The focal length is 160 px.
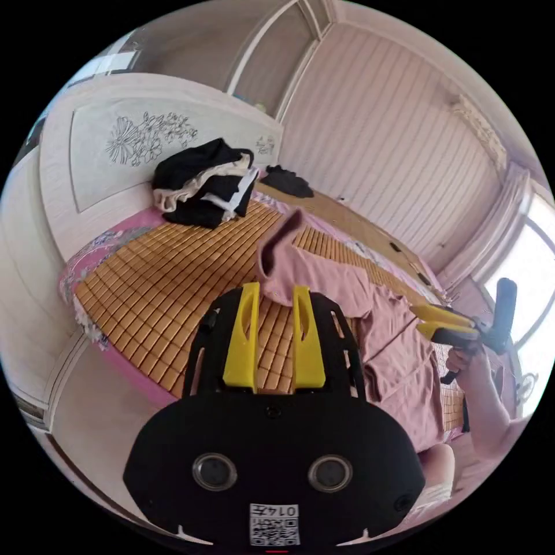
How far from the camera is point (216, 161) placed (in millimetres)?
448

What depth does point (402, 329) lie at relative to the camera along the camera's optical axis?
1.918ft

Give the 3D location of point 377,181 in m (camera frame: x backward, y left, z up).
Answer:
(-1.490, -1.149, 1.211)

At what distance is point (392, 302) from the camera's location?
0.675 meters

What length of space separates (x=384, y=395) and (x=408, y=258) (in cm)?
164.3

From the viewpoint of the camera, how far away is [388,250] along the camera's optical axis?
1.254 m

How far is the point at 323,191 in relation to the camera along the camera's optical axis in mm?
1778

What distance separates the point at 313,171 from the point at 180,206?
1.731 metres

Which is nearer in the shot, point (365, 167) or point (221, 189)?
point (221, 189)

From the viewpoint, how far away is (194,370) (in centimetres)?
6.3

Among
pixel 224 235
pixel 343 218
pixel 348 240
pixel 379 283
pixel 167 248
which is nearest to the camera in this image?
pixel 167 248

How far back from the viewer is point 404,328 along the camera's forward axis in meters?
0.599

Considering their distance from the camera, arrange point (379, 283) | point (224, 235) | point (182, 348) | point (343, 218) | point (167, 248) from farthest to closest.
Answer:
1. point (343, 218)
2. point (379, 283)
3. point (224, 235)
4. point (167, 248)
5. point (182, 348)

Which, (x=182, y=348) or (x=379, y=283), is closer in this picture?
(x=182, y=348)

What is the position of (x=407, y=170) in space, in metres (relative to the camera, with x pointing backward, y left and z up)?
(-1.260, -1.491, 1.329)

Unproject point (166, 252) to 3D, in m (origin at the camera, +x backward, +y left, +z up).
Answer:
(-0.434, 0.355, 0.098)

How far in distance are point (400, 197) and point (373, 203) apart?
372mm

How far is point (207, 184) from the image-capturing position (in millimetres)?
490

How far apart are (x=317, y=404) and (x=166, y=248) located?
0.569 metres

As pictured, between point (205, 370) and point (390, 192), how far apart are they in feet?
7.550

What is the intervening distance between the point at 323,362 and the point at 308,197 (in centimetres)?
159.5

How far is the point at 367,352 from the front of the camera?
1.433ft

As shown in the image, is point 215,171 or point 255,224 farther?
point 255,224
